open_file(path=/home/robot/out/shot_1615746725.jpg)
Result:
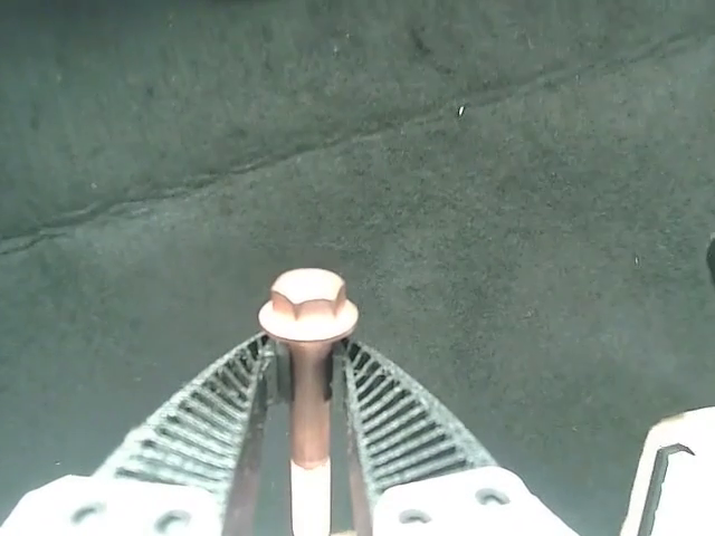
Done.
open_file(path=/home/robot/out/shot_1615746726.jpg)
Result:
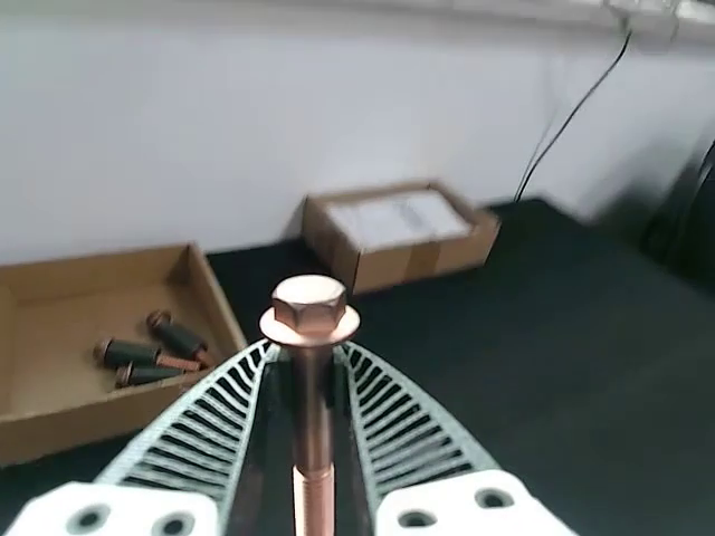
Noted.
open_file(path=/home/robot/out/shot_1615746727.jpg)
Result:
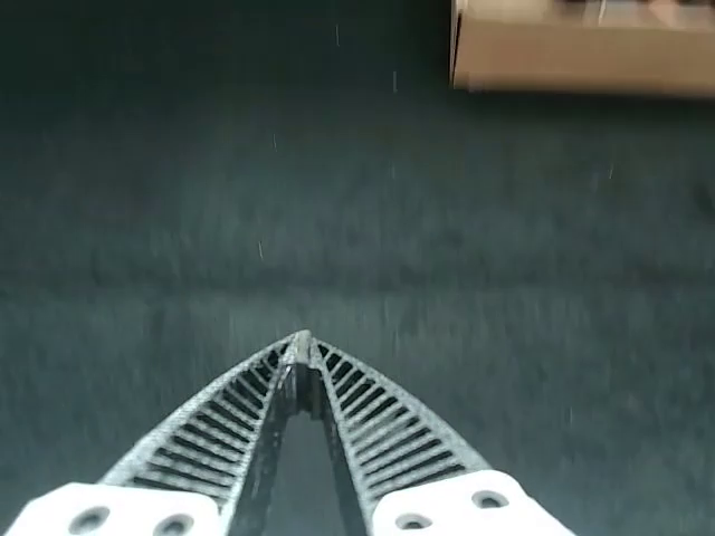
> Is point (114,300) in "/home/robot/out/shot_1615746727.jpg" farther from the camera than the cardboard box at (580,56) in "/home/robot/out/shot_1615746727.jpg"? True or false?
false
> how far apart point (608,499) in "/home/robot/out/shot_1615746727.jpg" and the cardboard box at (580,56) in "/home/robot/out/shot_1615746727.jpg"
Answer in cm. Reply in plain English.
Close to 19 cm.
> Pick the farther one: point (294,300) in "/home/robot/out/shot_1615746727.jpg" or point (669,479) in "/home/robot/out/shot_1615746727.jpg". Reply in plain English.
I'd go with point (294,300) in "/home/robot/out/shot_1615746727.jpg".
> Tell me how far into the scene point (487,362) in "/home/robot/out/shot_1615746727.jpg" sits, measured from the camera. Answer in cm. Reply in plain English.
18 cm from the camera.
